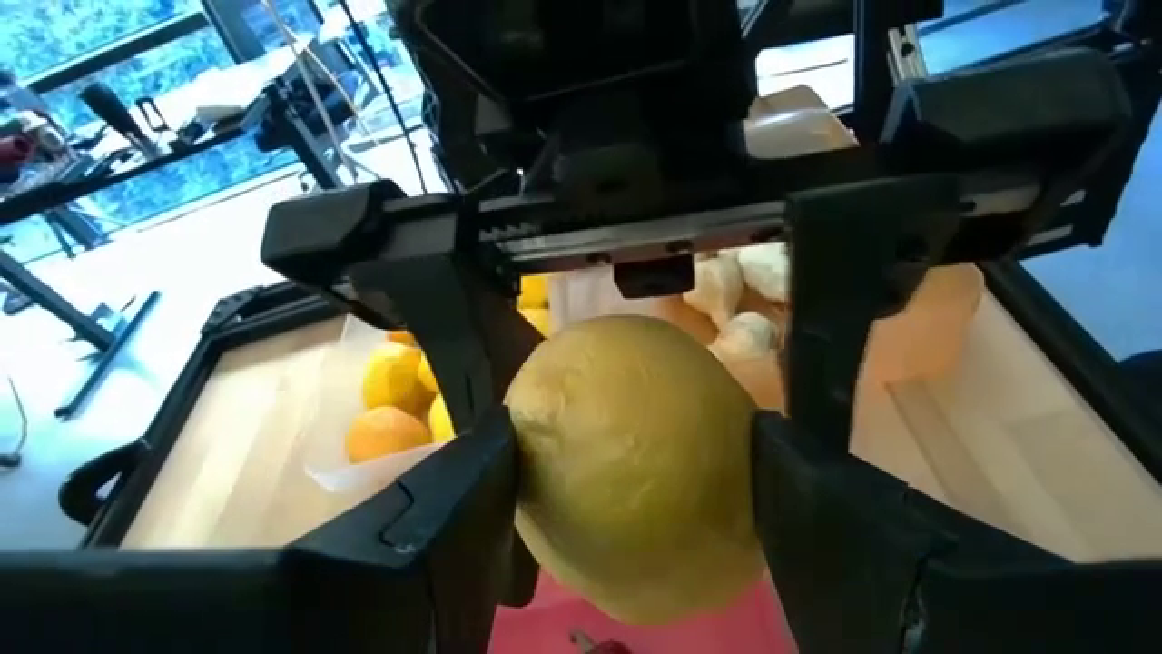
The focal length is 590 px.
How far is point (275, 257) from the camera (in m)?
0.138
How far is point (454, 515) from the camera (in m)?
0.066
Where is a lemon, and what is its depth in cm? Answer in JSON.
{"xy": [393, 389], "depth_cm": 46.4}
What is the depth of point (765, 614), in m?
0.307
